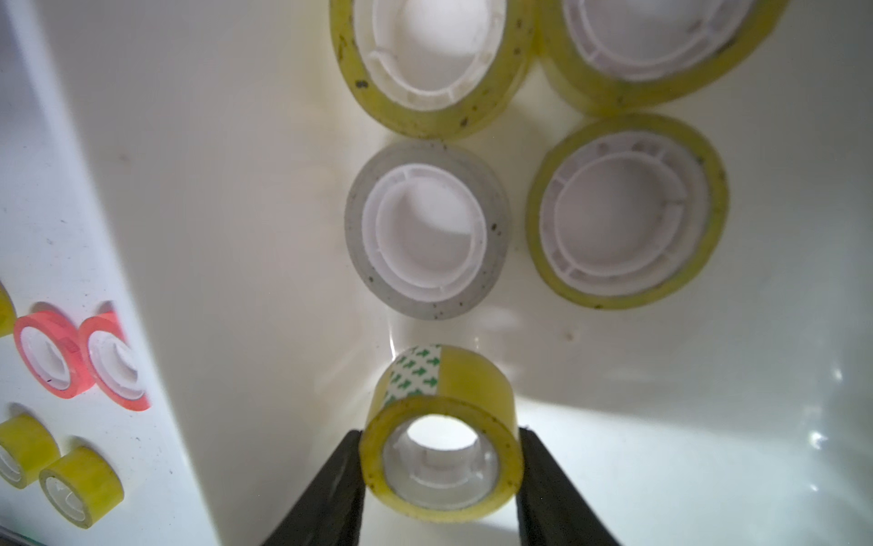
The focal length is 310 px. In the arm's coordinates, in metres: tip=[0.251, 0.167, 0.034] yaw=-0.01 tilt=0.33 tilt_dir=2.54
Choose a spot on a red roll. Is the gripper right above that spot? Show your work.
Red roll: pixel (107, 355)
Going straight down, the gripper lands at: (438, 444)
Offset right in the image ≈ -0.199 m
Offset up in the image ≈ -0.016 m, after correcting for the viewing angle (in raw pixels, the point is above the landing spot)
Image right, in the arm's axes = (cos(yaw), sin(yaw)) = (cos(-0.01), sin(-0.01)) = (1.000, -0.010)
Image up, in the arm's axes = (-sin(yaw), cos(yaw)) = (0.010, 1.000)
Move = offset right * image right + offset up * image up = -0.199 * (1.000, -0.010) + (-0.016) * (0.010, 1.000) = (-0.199, -0.014) m
Goal = tip + move = (0.251, 0.167) + (-0.199, -0.014) = (0.052, 0.153) m
Length of the move = sqrt((-0.199)^2 + (-0.014)^2) = 0.199 m
Lined up (within 0.02 m)? 0.199 >= 0.02, so no
